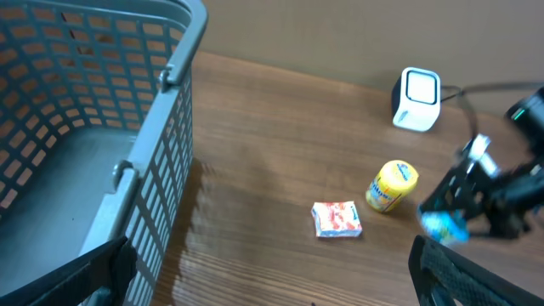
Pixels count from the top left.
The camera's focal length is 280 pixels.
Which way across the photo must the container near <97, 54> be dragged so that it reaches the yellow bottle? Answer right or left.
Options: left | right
right
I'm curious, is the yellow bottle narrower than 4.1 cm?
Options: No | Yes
No
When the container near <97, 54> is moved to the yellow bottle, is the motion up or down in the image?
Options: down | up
down
